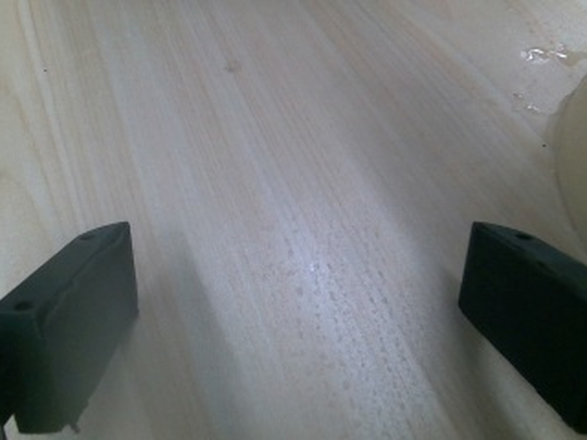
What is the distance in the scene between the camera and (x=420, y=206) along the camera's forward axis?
119 millimetres

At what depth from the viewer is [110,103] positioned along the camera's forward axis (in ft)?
0.43

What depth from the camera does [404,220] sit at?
116 mm

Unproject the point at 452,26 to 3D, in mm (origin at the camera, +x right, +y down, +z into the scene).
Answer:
(61, -75, 158)

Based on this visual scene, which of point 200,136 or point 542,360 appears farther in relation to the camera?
point 200,136

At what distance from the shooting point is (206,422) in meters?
0.09

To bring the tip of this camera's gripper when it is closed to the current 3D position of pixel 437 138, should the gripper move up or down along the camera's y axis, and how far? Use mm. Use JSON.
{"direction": "up", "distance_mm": 33}

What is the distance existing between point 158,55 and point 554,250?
13.5cm

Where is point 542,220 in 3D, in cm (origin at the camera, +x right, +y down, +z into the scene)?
(7.1, 0.0, 11.9)

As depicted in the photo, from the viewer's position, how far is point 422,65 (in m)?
0.15

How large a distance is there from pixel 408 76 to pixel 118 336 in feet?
0.41

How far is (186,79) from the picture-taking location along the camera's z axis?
0.14 metres

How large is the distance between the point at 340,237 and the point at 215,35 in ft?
0.31

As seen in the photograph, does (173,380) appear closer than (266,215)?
Yes

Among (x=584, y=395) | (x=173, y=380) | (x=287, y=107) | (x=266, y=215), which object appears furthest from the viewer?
(x=287, y=107)

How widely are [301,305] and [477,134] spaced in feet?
0.27

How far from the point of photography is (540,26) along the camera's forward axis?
16.1 cm

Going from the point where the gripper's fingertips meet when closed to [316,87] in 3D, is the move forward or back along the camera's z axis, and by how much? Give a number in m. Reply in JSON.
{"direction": "forward", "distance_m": 0.027}

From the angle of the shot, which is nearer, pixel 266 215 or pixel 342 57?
pixel 266 215

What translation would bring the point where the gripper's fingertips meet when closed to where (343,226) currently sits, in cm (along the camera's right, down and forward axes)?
(1.4, -0.5, 0.1)

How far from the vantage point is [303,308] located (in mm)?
102

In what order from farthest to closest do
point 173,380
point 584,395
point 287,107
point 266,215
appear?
point 287,107 > point 266,215 > point 173,380 > point 584,395

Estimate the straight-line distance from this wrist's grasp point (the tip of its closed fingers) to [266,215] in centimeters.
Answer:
1.1

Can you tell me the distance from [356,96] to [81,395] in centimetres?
11.8

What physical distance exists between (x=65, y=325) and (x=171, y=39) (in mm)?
123

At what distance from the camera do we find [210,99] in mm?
134

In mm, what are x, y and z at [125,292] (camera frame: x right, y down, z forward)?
(-36, 15, 83)
